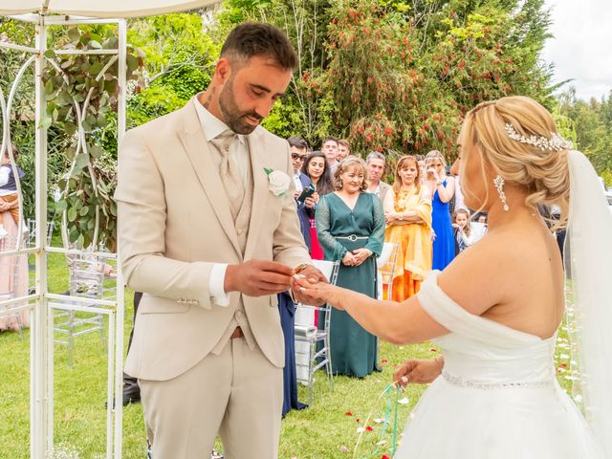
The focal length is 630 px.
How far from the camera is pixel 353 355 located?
6.55 m

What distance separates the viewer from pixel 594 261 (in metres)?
2.40

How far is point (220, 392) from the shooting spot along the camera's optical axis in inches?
89.0

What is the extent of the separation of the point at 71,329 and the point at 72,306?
3515mm

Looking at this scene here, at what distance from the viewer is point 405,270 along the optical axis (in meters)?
8.12

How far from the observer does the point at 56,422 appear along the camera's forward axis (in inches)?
201

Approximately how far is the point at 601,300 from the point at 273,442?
1363 millimetres

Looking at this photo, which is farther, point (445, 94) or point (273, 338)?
point (445, 94)

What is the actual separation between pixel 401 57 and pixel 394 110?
4.82ft

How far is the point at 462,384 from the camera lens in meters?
2.35

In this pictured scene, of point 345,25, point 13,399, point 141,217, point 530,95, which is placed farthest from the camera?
point 530,95

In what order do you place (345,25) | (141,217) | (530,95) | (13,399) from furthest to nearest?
(530,95) > (345,25) > (13,399) > (141,217)

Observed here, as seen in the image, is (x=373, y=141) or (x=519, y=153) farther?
(x=373, y=141)

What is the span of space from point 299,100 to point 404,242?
33.9 ft

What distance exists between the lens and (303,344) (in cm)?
595

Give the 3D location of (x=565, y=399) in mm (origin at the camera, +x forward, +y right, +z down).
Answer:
(2441, 1002, 655)

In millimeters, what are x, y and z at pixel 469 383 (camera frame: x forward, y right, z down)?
(2326, 603, 568)

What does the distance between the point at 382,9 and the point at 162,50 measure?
9470 mm

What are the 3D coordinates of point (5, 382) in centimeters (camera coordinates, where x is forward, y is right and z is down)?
(609, -290, 148)

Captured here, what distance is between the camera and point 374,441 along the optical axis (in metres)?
4.76

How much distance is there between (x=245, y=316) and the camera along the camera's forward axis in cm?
231

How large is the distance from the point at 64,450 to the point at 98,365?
3.10m

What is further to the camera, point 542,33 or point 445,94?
point 542,33
